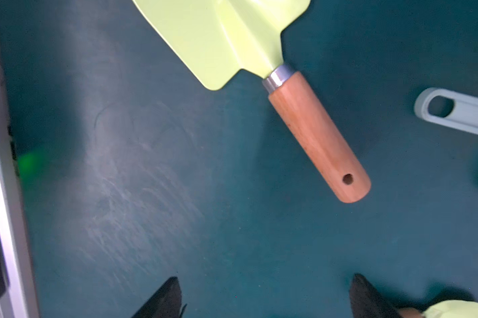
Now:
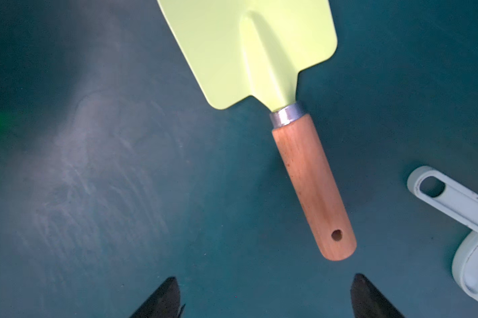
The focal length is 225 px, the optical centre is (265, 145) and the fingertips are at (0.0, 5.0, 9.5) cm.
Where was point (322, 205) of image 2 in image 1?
[327, 155]
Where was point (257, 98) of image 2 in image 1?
[247, 69]
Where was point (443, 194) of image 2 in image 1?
[453, 111]
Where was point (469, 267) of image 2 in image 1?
out of view
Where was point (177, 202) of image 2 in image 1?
[203, 187]
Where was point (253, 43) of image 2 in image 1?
[230, 17]
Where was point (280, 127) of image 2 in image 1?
[273, 91]
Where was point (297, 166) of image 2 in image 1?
[296, 124]
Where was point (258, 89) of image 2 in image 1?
[245, 60]
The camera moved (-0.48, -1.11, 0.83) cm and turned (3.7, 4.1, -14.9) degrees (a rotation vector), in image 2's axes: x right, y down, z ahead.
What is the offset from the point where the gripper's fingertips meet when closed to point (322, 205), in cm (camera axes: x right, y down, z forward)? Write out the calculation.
In image 1: (327, 155)
Lens distortion: small, but non-square pixels can throw off triangulation
Depth ≈ 12.3 cm
Right of the camera ≈ 3.1 cm
Down from the camera ≈ 3.1 cm
Offset = (right, down, depth) − fingertips = (3.1, 3.1, 12.3) − (0.0, 5.0, 9.5) = (3.1, -1.9, 2.8) cm
Would the fingertips close on that exact spot? no
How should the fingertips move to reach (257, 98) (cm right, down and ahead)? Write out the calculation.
In image 1: (247, 69)
Lens distortion: small, but non-square pixels can throw off triangulation
Depth ≈ 12.7 cm
Right of the camera ≈ -0.5 cm
Down from the camera ≈ -2.5 cm
Offset = (right, down, depth) − fingertips = (-0.5, -2.5, 12.7) − (0.0, 5.0, 9.5) = (-0.5, -7.5, 3.2) cm
Would the fingertips close on that exact spot? no
